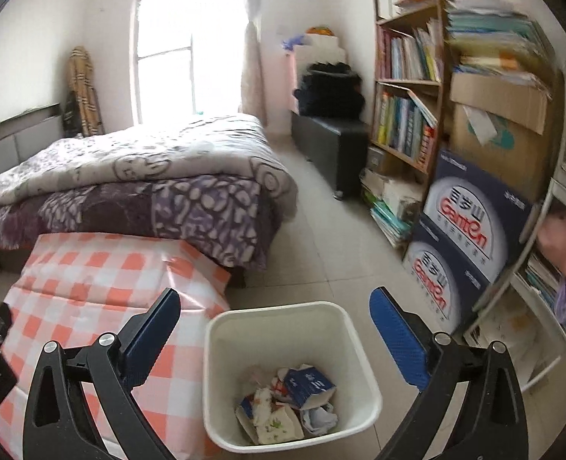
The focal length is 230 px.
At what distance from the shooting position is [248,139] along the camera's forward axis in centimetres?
76.6

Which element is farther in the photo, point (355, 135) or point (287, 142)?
point (287, 142)

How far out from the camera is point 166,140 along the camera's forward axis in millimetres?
771

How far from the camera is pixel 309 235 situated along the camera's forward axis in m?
0.997

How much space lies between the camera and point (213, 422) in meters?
0.206

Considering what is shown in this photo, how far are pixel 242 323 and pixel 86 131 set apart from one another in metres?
2.740

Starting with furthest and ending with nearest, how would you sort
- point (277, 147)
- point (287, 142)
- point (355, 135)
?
point (287, 142)
point (277, 147)
point (355, 135)

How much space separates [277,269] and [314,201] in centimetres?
57.3

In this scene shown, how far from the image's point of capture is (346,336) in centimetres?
33.4

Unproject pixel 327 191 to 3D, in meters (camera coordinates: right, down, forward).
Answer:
(0.267, -0.229, 1.377)

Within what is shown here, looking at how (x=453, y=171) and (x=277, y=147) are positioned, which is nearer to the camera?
(x=453, y=171)

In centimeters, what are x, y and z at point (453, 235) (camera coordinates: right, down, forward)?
(50.6, 1.8, 56.0)

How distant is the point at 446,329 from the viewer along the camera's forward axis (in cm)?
54.8

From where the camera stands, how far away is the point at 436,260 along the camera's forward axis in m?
0.625

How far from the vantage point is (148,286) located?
385mm

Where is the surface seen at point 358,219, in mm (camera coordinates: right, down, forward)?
(369, -50, 1112)

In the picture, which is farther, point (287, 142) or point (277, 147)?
point (287, 142)

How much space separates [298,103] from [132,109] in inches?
74.85

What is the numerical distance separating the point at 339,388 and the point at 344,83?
71.09 inches

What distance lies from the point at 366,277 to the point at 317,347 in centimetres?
45.7

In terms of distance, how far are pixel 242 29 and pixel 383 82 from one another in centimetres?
191.0

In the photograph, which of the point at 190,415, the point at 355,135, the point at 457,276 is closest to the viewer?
the point at 190,415

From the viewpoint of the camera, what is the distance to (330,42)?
5.082ft
